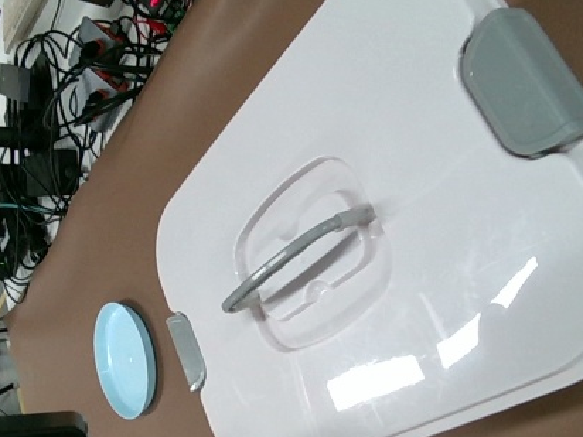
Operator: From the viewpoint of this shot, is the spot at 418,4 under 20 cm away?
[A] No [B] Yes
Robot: A
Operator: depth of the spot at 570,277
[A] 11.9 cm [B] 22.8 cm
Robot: B
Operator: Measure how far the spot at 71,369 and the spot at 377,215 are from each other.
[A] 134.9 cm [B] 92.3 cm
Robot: B
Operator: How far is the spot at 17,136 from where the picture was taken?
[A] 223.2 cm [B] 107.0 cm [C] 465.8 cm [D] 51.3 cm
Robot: B
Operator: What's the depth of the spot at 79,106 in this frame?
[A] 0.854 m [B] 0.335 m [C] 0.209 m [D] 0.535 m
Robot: A
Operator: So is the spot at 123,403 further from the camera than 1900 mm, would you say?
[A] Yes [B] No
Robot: B
